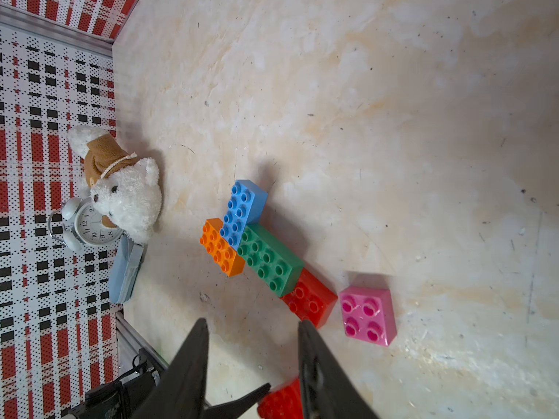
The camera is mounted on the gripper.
If the arm drove the camera straight at either of the white twin-bell alarm clock or the pink square brick near (365, 304) at the same speed, which would leave more time to stop before impact?
Answer:
the white twin-bell alarm clock
If a plate must go to the left of both the small orange studded brick near (226, 258) and the pink square brick near (365, 304) in the image, which one must it go beside, the pink square brick near (365, 304) or the small orange studded brick near (226, 258)?
Answer:
the small orange studded brick
If this photo were rotated 180 degrees, which side of the small orange studded brick near (226, 258) would the white twin-bell alarm clock be on: right or left?
Answer:
right
Which arrow key, left or right, moves a cursor on this image from the green studded oblong brick near (277, 265) toward the white twin-bell alarm clock?
Answer:
left
Which side of the image centre is crowded by the pink square brick near (365, 304), left or right?
Answer:
right
